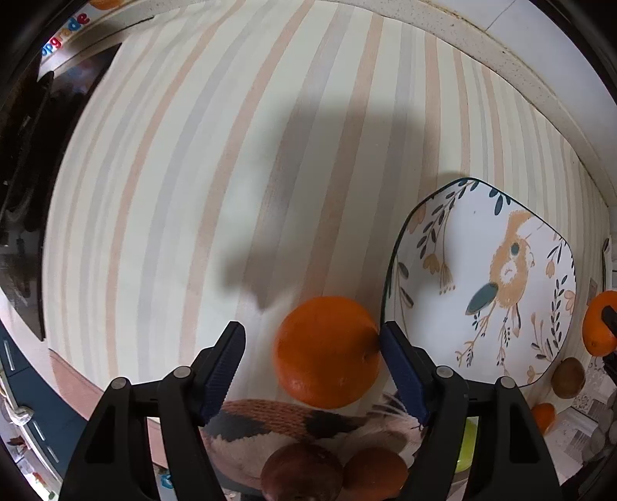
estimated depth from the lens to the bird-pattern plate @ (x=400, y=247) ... 13 centimeters
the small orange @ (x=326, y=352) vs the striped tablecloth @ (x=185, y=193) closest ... the small orange
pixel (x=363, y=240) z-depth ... 15 centimeters
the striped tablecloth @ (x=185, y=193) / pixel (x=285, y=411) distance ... 18 centimeters
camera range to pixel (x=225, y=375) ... 8 centimeters
